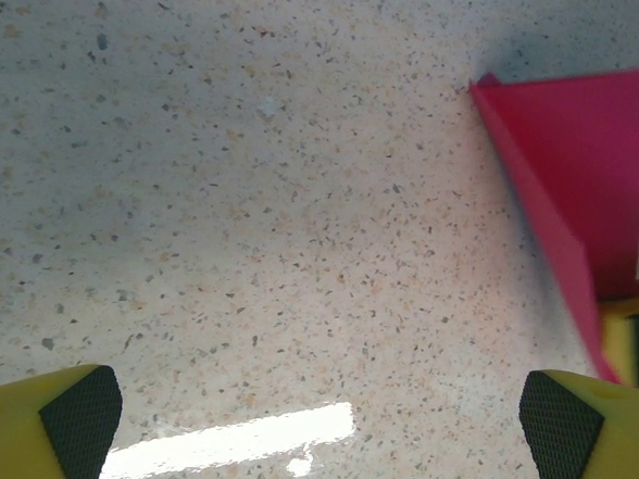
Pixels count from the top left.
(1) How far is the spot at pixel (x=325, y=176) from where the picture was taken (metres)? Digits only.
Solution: 0.188
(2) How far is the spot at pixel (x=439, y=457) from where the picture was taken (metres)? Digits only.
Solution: 0.223
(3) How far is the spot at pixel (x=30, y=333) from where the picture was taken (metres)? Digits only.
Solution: 0.138
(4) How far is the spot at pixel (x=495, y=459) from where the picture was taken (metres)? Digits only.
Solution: 0.243
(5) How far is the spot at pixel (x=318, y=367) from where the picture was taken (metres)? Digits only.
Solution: 0.188
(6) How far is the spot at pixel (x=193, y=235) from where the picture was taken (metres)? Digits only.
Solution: 0.162
